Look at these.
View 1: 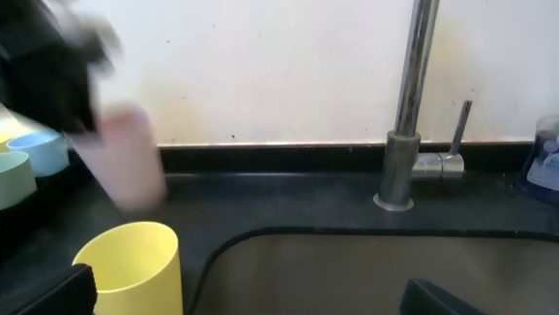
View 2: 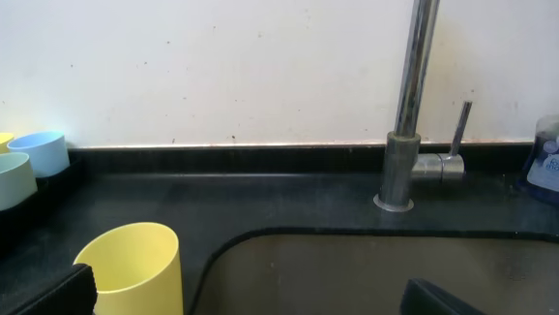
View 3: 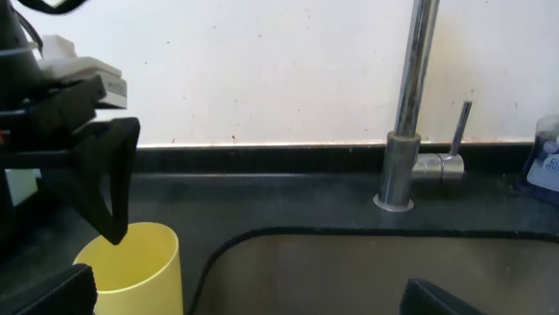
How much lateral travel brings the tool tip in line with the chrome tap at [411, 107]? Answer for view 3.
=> 15.9 cm right, roughly.
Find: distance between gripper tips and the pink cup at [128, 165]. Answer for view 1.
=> Around 27.0 cm to the pink cup at [128, 165].
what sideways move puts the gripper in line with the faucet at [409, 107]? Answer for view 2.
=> Looks like 15.7 cm right.
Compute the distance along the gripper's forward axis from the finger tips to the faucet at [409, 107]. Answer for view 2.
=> The faucet at [409, 107] is 27.3 cm ahead.
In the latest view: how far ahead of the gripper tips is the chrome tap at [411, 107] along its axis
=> 27.3 cm more.
